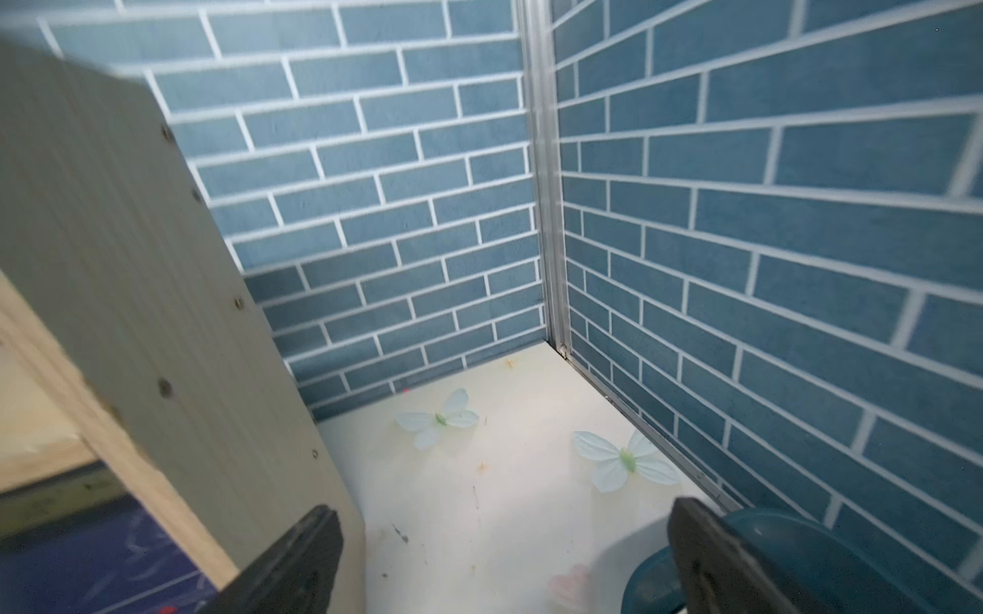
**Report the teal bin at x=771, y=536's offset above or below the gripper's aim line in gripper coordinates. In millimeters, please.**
Down 162 mm.

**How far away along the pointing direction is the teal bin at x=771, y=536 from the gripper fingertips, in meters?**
0.100 m.

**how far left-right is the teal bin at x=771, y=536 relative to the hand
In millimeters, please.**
Right 204 mm.

